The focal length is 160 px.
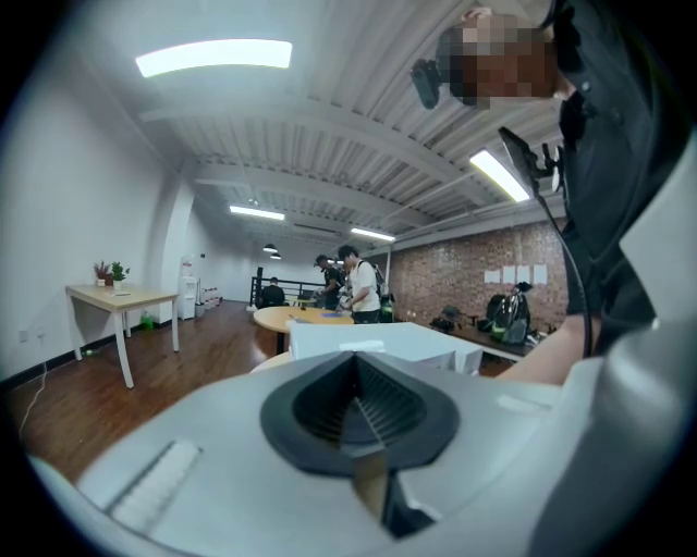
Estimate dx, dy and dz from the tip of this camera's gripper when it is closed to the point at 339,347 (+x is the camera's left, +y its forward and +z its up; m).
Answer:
(0.021, 0.207, -0.102)

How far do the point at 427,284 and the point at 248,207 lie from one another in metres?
4.06

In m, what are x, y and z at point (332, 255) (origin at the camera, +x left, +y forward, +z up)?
(0.404, 5.045, 0.516)

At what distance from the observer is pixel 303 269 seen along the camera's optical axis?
187.81 inches

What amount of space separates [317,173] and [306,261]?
2.81 m

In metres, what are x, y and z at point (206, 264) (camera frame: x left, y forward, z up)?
(3.138, 3.058, 0.152)

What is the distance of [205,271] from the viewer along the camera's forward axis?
3049mm

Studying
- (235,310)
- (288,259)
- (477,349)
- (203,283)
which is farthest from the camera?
(288,259)

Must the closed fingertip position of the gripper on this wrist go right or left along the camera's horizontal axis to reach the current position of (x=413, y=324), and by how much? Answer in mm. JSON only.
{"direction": "right", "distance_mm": 236}

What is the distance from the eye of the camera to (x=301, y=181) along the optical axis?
2470 mm

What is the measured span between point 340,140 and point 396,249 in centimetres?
355.6

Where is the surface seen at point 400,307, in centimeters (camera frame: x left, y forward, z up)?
(-148.6, 430.8, -97.6)

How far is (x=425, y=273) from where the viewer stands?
3676mm

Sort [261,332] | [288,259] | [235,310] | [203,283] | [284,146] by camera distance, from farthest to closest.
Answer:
[288,259], [235,310], [203,283], [261,332], [284,146]

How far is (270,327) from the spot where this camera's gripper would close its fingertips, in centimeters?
116.1

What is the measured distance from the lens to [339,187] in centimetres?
267.7

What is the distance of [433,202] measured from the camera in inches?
111.06

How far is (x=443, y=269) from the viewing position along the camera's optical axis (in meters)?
3.21

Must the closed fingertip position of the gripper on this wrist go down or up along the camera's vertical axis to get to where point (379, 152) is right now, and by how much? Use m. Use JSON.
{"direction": "up", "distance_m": 1.598}

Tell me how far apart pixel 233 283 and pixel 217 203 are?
7.588 feet

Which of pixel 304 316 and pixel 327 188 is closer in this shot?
pixel 304 316

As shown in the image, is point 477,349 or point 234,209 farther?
point 234,209

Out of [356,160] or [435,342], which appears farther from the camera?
[356,160]

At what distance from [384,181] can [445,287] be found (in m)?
2.41

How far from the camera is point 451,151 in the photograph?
5.055ft

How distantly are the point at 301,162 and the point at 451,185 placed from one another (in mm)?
2149

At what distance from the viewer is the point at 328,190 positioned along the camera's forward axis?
2617 mm
